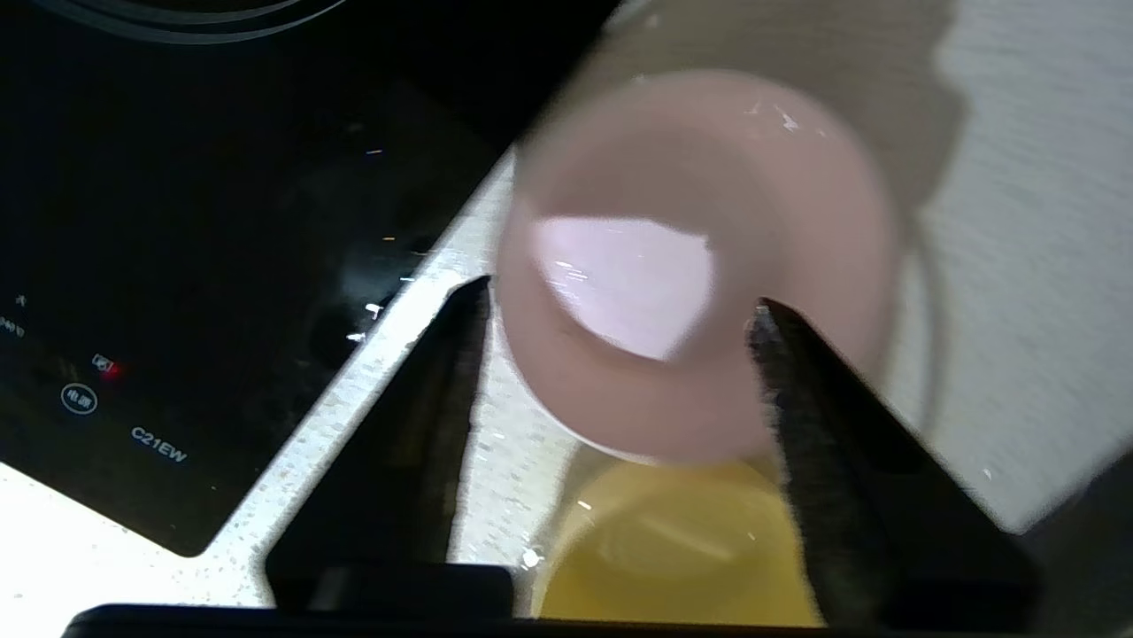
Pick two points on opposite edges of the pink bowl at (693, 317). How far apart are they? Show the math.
True span ≈ 13.9 cm
Edge pixels: (686, 463), (706, 71)
Apparent span = √((706 - 686)² + (463 - 71)²) = 393 px
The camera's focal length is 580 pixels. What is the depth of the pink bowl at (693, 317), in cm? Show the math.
Distance from the camera = focal length × true span / apparent span = 580 × 13.9 / 393 = 20.5 cm
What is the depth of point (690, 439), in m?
0.213
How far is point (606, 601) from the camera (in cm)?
25.3
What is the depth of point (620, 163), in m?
0.206
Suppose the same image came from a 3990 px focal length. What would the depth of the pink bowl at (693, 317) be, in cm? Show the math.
Distance from the camera = focal length × true span / apparent span = 3990 × 13.9 / 393 = 141.1 cm
